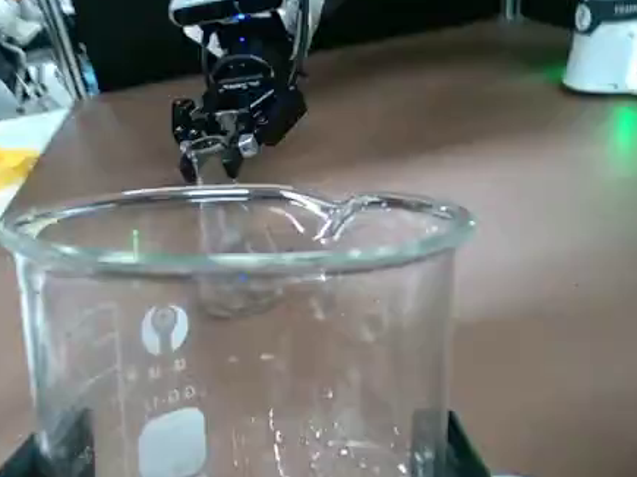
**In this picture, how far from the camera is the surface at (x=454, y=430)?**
13.0 cm

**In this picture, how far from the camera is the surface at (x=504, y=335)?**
47.9 cm

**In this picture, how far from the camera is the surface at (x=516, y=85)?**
103.1 cm

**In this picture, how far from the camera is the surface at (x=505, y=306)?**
51.0 cm

